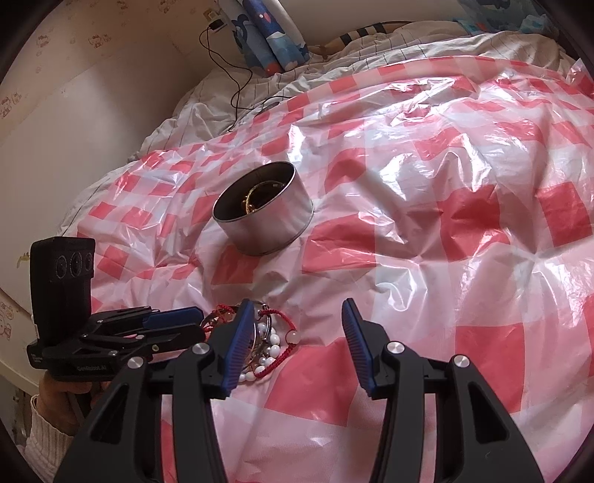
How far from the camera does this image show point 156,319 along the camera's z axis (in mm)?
173

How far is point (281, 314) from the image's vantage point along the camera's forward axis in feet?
0.564

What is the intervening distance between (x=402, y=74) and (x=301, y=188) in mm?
356

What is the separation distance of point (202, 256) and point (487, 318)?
0.283 m

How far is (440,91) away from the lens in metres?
0.257

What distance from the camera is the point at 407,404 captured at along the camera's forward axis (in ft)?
0.163

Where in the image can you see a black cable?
(240, 84)

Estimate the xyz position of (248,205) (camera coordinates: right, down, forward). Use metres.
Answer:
(-0.055, -0.049, 0.247)

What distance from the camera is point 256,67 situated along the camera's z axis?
2.248 ft

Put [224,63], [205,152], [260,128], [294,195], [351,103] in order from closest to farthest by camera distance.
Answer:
1. [294,195]
2. [351,103]
3. [260,128]
4. [205,152]
5. [224,63]

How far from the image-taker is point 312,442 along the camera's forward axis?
9.0 centimetres

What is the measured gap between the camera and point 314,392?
0.113 metres

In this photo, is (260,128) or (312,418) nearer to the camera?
(312,418)

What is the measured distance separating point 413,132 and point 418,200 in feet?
0.430

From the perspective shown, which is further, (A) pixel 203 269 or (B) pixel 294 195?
(A) pixel 203 269

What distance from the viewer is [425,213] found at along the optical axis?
0.510 feet

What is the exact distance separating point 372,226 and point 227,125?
72.0cm

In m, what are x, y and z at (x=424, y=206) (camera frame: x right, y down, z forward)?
(0.098, -0.033, 0.156)
